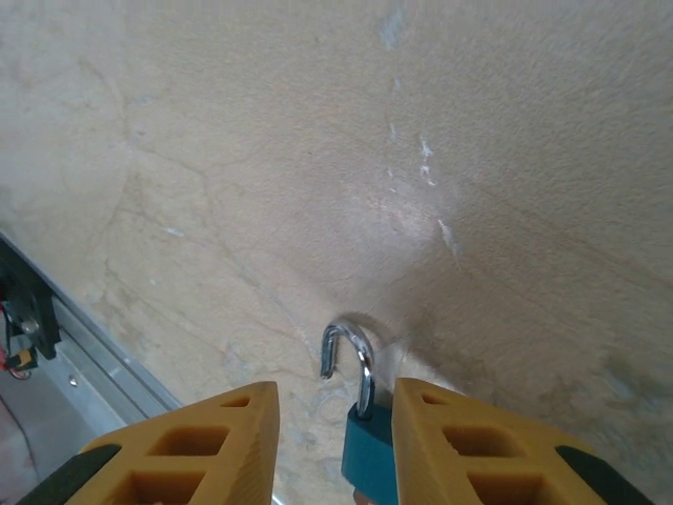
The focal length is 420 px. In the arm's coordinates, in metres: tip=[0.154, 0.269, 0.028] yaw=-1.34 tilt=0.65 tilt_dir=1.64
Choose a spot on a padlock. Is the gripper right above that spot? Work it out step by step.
Padlock: pixel (368, 462)
Going straight down, the gripper lands at: (382, 357)
Error right in the picture ≈ 0.003 m
Error up in the picture ≈ -0.027 m
Picture right, in the arm's axes = (cos(yaw), sin(yaw)) = (cos(-1.34), sin(-1.34)) = (0.229, -0.973)
Picture up, in the arm's axes = (-sin(yaw), cos(yaw)) = (0.973, 0.229)
Move = error right · picture right + error up · picture up = 0.003 · (0.229, -0.973) + (-0.027) · (0.973, 0.229) = (-0.026, -0.009) m
Target = tip + move = (0.154, 0.269) + (-0.026, -0.009) = (0.128, 0.260) m
Distance to move = √((-0.026)² + (-0.009)²) = 0.028 m
Lined up (within 0.02 m)? 0.028 ≥ 0.02, so no
